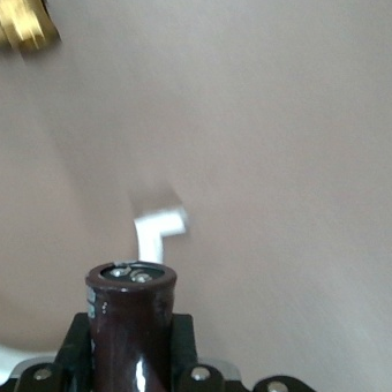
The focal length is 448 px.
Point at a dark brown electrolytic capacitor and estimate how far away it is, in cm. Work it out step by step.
Pixel: (130, 350)
Opposite edges: (92, 359), (169, 359)
Size in the image = 169 - 92 = 77 px
True size ≈ 2.4 cm
Distance from the camera = focal length · true size / size in the image = 448 · 2.4 / 77 = 14.0 cm
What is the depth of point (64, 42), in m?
0.27
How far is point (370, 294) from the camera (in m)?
0.26
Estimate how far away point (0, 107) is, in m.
0.28
